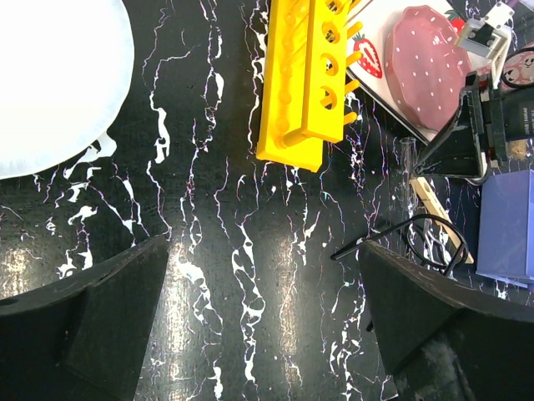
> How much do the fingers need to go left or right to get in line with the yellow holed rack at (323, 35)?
right 1.9 inches
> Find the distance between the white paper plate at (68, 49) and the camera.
9.8 inches
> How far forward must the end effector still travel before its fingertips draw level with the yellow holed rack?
8.6 inches
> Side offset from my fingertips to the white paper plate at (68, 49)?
left 6.1 inches
